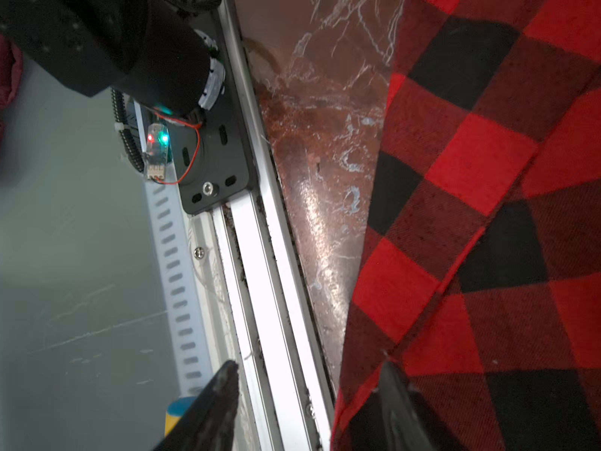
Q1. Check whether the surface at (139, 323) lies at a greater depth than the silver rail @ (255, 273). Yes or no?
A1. yes

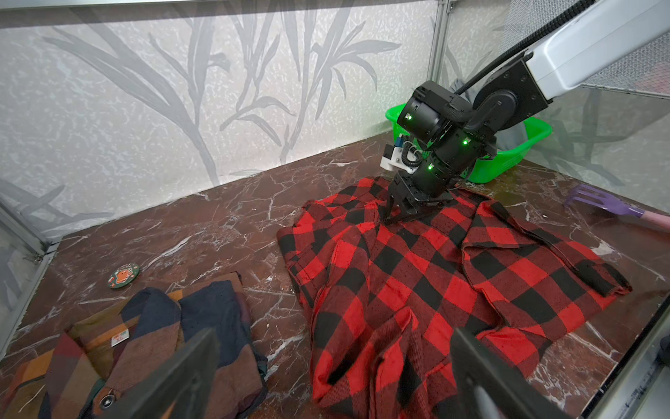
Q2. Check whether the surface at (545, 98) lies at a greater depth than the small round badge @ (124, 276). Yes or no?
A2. no

